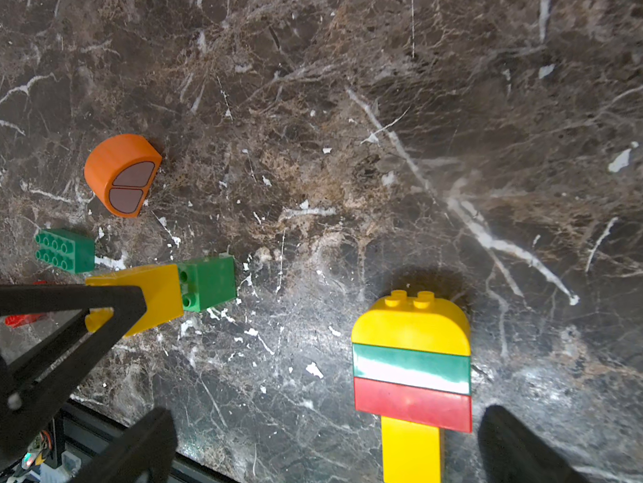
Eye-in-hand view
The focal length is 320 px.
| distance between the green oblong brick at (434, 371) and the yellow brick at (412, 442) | 4.2 centimeters. |
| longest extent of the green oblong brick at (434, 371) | 6.2 centimeters. |
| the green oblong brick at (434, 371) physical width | 1.8 centimeters. |
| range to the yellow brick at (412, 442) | 17.7 centimeters. |
